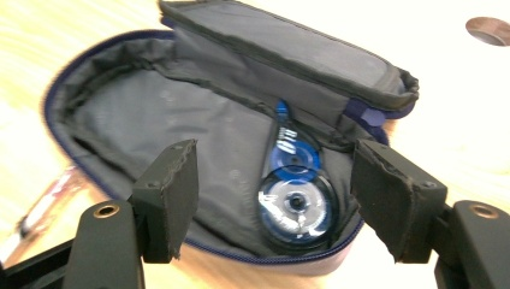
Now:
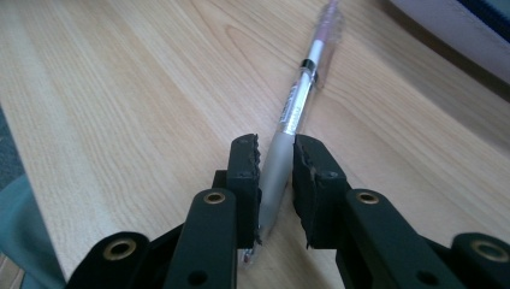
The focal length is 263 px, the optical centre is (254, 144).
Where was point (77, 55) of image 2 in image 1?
out of view
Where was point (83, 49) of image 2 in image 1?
out of view
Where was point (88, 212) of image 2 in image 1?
out of view
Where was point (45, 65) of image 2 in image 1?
out of view
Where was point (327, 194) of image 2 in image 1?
on the gripper
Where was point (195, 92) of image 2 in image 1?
out of view
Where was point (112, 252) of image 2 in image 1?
on the gripper
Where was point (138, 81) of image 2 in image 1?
out of view
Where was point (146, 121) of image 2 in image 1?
out of view
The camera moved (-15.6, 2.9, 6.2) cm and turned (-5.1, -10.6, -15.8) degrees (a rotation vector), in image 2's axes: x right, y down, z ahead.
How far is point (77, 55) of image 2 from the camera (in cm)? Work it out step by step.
Same point in image 1: out of view, so can't triangulate
Depth by eye ≈ 15.3 cm
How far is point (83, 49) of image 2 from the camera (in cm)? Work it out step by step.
Same point in image 1: out of view, so can't triangulate
Depth by eye ≈ 15.5 cm
